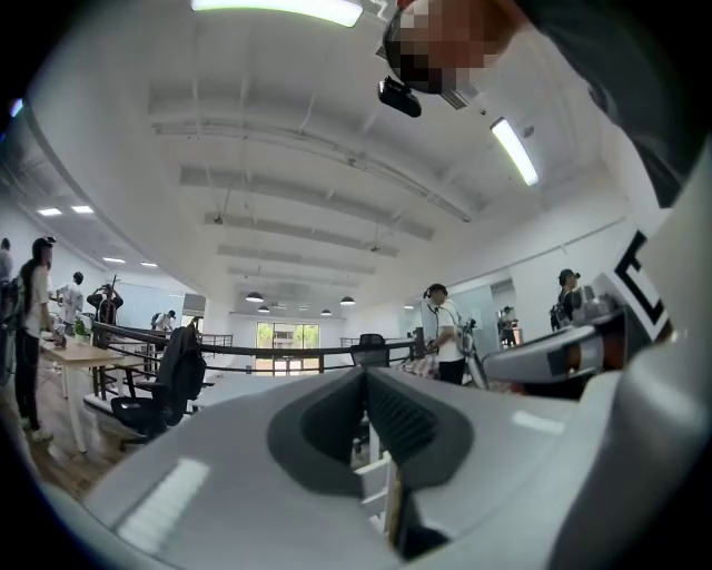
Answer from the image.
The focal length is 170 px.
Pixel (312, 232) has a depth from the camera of 4.1 m.
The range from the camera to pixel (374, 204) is 3.1 m.
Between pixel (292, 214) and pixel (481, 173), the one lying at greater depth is pixel (292, 214).
